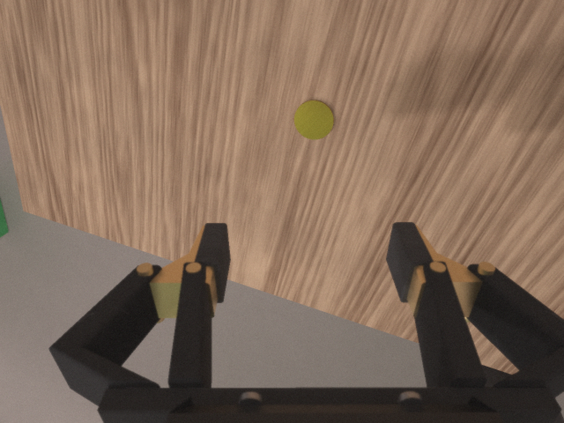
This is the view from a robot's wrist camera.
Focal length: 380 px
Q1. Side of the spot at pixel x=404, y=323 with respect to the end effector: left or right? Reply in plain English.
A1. Relative to the end effector, the spot at pixel x=404, y=323 falls on the right.

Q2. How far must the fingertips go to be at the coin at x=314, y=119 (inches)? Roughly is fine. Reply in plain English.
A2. The coin at x=314, y=119 sits 4 inches from the gripper's fingertips.

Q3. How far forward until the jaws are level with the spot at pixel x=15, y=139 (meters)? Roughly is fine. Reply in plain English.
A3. Along where the gripper points, the separation between its tips and the spot at pixel x=15, y=139 is 0.16 meters.

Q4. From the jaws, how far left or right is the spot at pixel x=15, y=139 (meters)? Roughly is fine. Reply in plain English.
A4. The TCP must translate sideways to align with the spot at pixel x=15, y=139, by 0.21 meters to the left.

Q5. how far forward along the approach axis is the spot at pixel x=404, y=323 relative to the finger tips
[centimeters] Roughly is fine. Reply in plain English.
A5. Depth-wise, along the approach, the spot at pixel x=404, y=323 lies in front of the fingers by 8 centimeters.

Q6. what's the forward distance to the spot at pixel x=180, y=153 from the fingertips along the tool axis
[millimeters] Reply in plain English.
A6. Only counting the approach direction, the spot at pixel x=180, y=153 is forward of the fingertip plane by 126 millimeters.

